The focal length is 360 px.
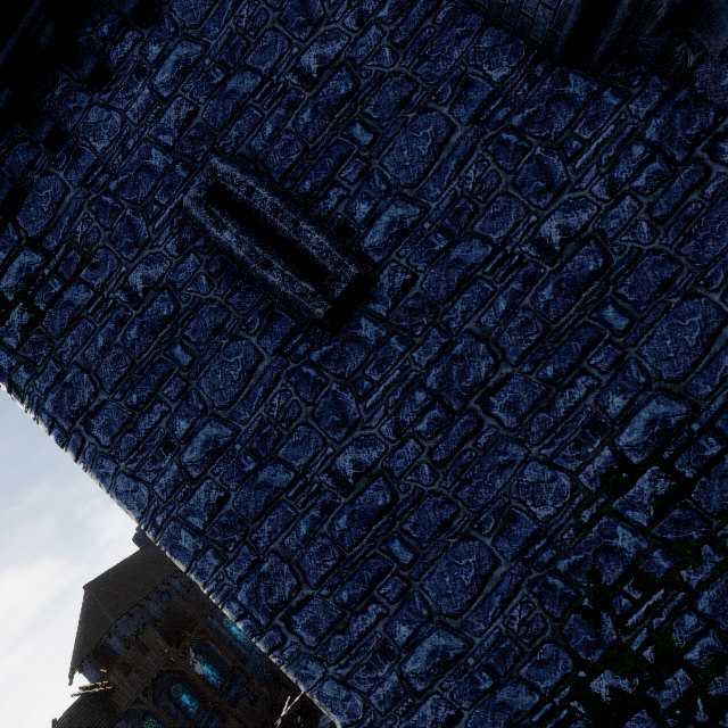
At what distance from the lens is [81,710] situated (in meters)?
25.7

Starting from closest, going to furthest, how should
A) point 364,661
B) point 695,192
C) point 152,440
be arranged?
point 695,192 < point 364,661 < point 152,440

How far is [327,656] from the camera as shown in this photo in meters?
4.31

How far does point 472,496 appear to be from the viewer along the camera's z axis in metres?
4.10

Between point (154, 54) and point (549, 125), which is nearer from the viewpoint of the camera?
point (549, 125)

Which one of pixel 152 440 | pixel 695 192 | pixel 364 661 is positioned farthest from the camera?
pixel 152 440

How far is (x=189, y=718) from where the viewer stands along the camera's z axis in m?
28.5

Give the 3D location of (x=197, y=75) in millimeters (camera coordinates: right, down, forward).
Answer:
(-2141, -3704, 4676)

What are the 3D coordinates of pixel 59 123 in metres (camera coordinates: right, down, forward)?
(-4.15, -3.28, 4.96)

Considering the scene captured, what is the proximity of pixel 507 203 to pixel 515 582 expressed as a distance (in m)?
4.23

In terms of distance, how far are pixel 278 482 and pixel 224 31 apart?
573cm

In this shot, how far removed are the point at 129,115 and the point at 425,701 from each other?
26.6 feet

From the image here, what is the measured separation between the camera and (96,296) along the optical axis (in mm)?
4844

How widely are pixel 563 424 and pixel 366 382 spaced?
7.27ft

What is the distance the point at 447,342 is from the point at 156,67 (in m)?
5.20

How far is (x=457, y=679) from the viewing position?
4.09 meters

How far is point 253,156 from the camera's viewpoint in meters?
4.55

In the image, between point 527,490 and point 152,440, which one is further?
point 152,440

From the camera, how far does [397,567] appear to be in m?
4.21

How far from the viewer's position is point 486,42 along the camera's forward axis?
4.16 m

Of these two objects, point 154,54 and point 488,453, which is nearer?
point 488,453

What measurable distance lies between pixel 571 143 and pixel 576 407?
2898 millimetres

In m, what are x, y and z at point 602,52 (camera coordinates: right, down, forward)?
(2.42, -3.16, 3.70)
